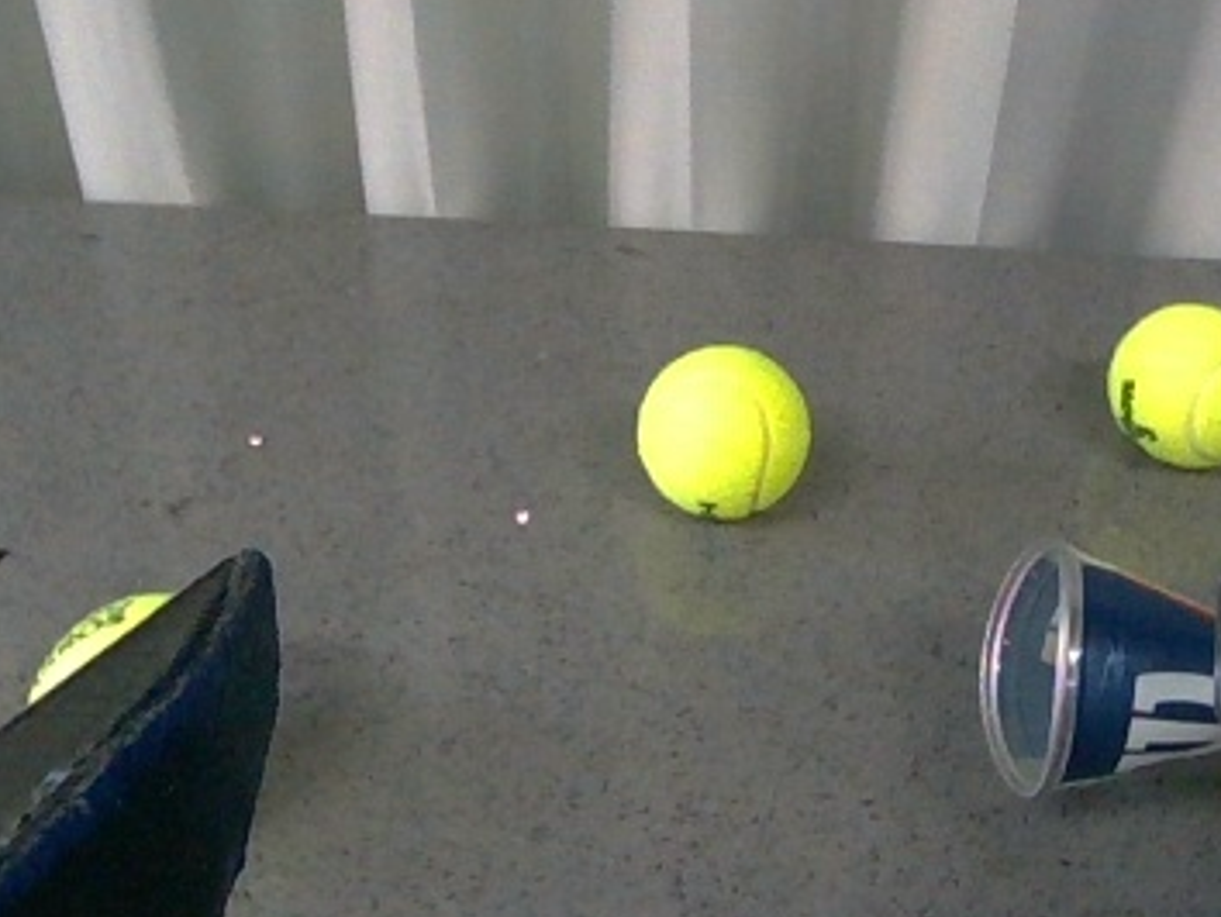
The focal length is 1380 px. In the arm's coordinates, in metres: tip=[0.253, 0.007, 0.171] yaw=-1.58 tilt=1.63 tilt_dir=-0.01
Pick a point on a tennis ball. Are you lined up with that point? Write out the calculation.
Tennis ball: at (722, 425)
Where the gripper would land if lowered straight down: below the image
Error right in the image ~ 0.007 m
Error up in the image ~ 0.369 m
Image right, in the arm's axes = (cos(yaw), sin(yaw)) = (cos(-1.58), sin(-1.58)) = (-0.009, -1.000)
Image up, in the arm's axes = (-sin(yaw), cos(yaw)) = (1.000, -0.009)
Move = error right * image right + error up * image up = 0.007 * (-0.009, -1.000) + 0.369 * (1.000, -0.009) = (0.369, -0.010) m
Target = tip + move = (0.253, 0.007) + (0.369, -0.010) = (0.622, -0.003) m
Distance to move = sqrt(0.369**2 + (-0.010)**2) = 0.369 m
Lined up (within 0.02 m)? 0.369 >= 0.02, so no
